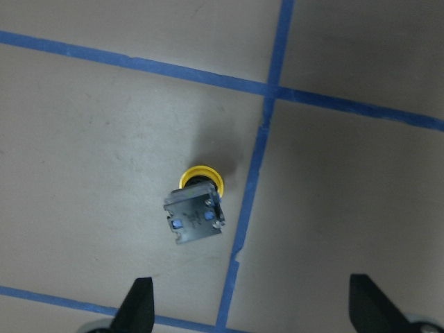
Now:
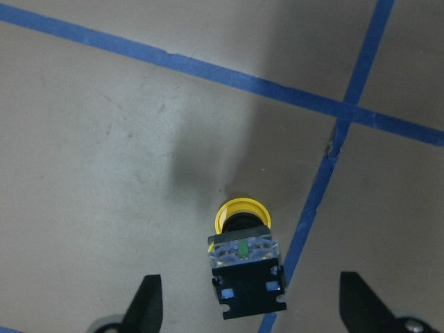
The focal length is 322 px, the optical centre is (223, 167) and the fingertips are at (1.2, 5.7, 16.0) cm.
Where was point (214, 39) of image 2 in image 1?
[162, 43]
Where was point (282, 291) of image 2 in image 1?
[217, 219]
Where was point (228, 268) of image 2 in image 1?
[175, 204]
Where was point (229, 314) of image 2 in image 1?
[181, 240]
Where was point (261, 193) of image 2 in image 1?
[213, 161]
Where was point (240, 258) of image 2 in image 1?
[185, 197]
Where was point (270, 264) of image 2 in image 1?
[205, 198]
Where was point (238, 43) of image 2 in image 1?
[181, 45]
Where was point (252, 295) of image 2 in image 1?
[195, 224]
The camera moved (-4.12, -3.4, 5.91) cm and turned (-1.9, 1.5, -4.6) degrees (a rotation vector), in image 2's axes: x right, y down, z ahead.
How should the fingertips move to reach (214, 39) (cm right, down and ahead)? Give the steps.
Same point in image 1: (162, 43)
Lens distortion: small
Corrected for the turn = (162, 43) rotated by (1.9, -1.5, 4.6) degrees = (163, 25)
Shift in x = 163 - 214 = -51 px
Pixels from centre = 163 - 223 = -60 px
Depth = (focal length * move right - pixels from centre * move ahead) / shift = (322 * (-4.12) - (-60) * 5.91) / (-51) = (-1326.64 - (-354.6)) / (-51) = -972.04 / (-51) = 19.1 cm
Right of the camera = (x - centre x) * depth / focal length = (214 - 223) * 19.1 / 322 = -0.5 cm
Down from the camera = (y - centre y) * depth / focal length = (39 - 167) * 19.1 / 322 = -7.6 cm
From the fingertips = (right, down, depth) - fingertips = (-0.5, -7.6, 19.1) - (1.2, 5.7, 16.0) = (-1.7, -13.3, 3.1) cm
Between the fingers? no
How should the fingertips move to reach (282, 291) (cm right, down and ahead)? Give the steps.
Same point in image 1: (217, 219)
Lens distortion: small
Corrected for the turn = (217, 219) rotated by (1.9, -1.5, 4.6) degrees = (205, 207)
Shift in y = 207 - 291 = -84 px
Pixels from centre = 207 - 167 = 40 px
Depth = (focal length * move down - pixels from centre * move ahead) / shift = (322 * (-3.4) - 40 * 5.91) / (-84) = (-1094.8 - 236.4) / (-84) = -1331.2 / (-84) = 15.8 cm
Right of the camera = (x - centre x) * depth / focal length = (282 - 223) * 15.8 / 322 = 2.9 cm
Down from the camera = (y - centre y) * depth / focal length = (291 - 167) * 15.8 / 322 = 6.1 cm
From the fingertips = (right, down, depth) - fingertips = (2.9, 6.1, 15.8) - (1.2, 5.7, 16.0) = (1.7, 0.4, -0.2) cm
Between the fingers? yes
